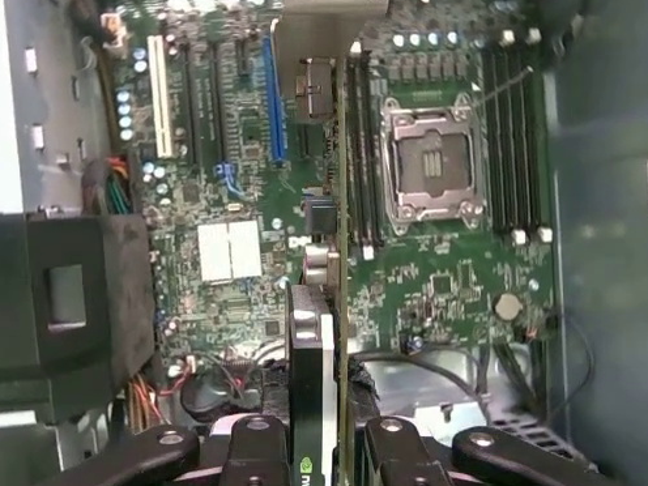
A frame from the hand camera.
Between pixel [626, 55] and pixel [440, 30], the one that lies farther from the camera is pixel [440, 30].
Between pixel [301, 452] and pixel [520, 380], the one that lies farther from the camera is pixel [520, 380].
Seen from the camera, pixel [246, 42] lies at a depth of 36.9 cm.
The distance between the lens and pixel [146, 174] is 36.5 cm.
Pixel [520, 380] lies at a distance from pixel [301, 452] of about 34.4 cm.
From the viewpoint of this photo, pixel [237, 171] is 37.8 cm away.
